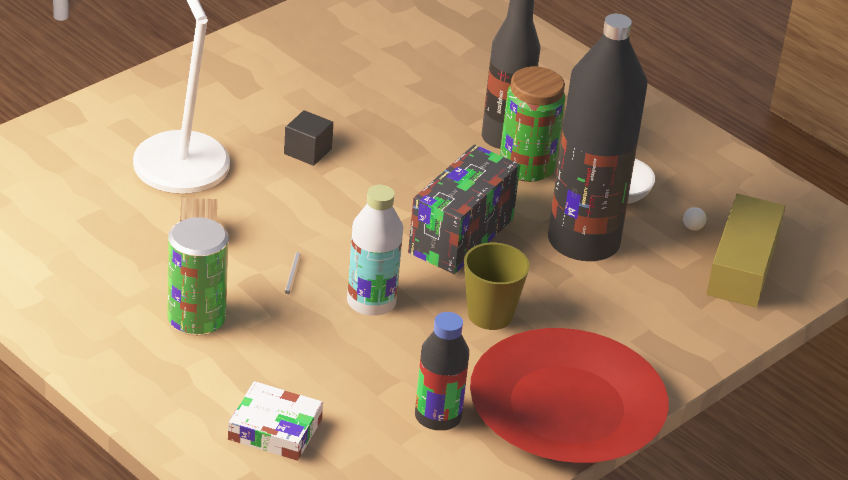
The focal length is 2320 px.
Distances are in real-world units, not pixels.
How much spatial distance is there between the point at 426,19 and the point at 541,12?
1413 mm

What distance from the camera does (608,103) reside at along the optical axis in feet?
8.564

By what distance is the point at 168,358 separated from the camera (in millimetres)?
2557

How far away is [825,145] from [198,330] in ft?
6.412

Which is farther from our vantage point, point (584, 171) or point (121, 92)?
point (121, 92)

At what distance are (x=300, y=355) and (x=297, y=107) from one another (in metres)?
0.477

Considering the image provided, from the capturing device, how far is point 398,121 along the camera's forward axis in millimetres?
2945

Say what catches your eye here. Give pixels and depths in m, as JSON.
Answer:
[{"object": "box", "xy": [463, 208], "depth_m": 2.675}, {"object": "jar", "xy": [533, 121], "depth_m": 2.803}]

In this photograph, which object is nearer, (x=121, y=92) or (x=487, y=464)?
(x=487, y=464)

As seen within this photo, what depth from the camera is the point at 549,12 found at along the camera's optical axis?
178.20 inches

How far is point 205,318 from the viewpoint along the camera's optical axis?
8.444 ft

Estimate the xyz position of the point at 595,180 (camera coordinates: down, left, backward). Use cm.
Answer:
(-6.9, -19.8, -267.8)

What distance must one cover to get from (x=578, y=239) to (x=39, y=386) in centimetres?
65.5

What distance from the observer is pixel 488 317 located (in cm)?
262.4

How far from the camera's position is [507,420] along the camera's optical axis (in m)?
2.508

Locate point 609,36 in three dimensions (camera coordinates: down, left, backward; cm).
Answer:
(-22.8, -20.7, -259.2)

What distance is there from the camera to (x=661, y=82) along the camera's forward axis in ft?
14.324

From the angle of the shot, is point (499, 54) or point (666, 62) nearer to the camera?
point (499, 54)
